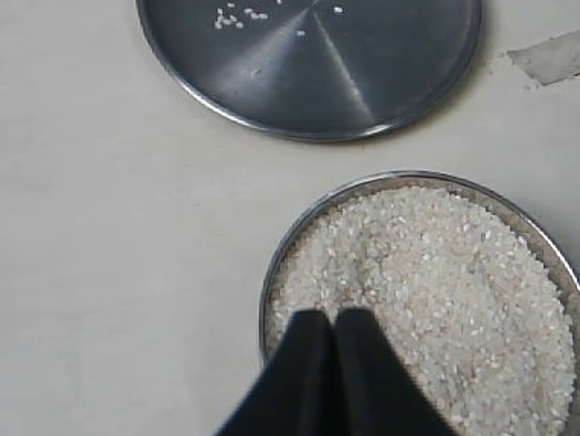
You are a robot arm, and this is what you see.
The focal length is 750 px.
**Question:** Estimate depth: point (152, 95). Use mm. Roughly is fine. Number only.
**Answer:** 408

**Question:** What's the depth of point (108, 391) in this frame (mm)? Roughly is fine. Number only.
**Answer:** 343

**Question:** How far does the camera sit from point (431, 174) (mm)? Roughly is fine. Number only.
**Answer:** 332

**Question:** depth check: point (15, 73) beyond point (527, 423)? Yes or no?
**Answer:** yes

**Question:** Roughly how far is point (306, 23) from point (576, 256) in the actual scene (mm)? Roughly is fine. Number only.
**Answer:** 200

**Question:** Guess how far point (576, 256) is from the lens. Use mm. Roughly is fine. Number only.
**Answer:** 393

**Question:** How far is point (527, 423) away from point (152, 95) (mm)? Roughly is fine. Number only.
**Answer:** 249

